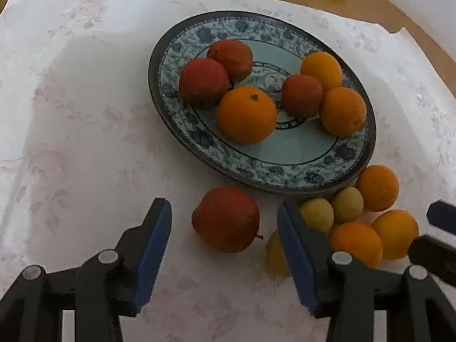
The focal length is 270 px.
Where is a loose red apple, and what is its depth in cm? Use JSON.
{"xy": [226, 218], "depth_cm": 11.6}
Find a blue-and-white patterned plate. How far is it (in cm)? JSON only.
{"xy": [264, 177], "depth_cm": 15.1}
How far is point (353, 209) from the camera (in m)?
0.142
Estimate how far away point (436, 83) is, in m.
0.298
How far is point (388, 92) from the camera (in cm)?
25.1
